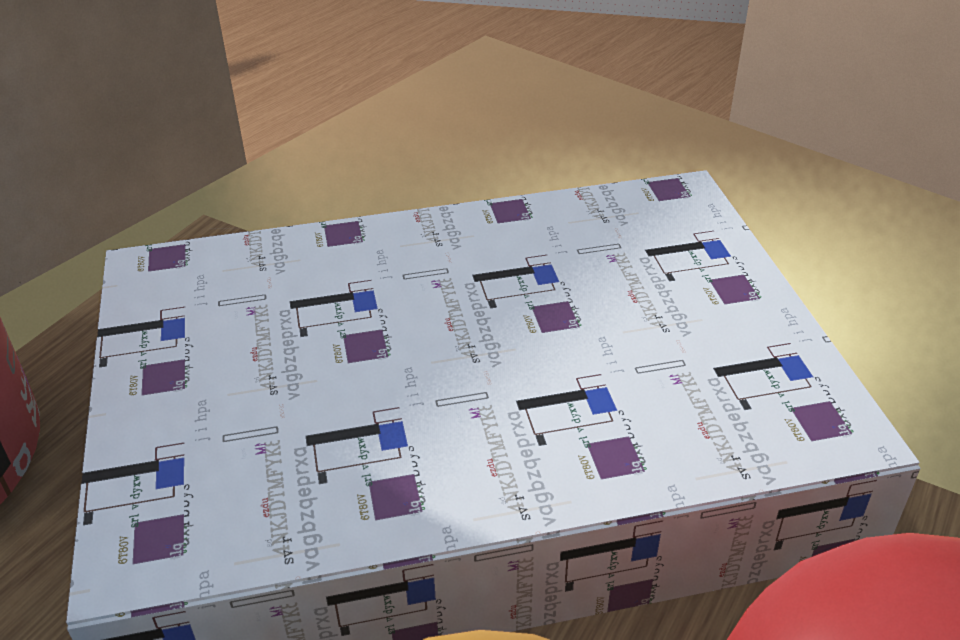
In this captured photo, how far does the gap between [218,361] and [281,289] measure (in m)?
0.032

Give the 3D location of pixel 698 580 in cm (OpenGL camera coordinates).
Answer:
(5.3, -6.4, -24.5)

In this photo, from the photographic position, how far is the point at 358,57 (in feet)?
8.209

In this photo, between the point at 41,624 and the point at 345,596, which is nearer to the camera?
the point at 345,596

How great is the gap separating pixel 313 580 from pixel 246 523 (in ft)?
0.072

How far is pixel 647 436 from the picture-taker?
24.2cm

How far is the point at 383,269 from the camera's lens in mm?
293

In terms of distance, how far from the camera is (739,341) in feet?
0.876

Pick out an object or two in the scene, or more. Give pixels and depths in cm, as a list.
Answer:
- book (464, 422): 24.6 cm

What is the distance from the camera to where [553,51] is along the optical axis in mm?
2514

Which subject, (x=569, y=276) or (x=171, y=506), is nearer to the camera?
(x=171, y=506)

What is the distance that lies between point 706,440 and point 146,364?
14.5 centimetres

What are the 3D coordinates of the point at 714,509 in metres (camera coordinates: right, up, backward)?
(0.053, -0.043, -0.227)

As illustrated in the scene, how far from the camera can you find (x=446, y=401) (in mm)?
251

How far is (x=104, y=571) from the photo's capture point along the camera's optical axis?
0.702ft

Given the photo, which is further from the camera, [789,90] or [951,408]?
[789,90]

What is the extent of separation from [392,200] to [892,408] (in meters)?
0.192

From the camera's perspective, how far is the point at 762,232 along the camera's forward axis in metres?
0.364
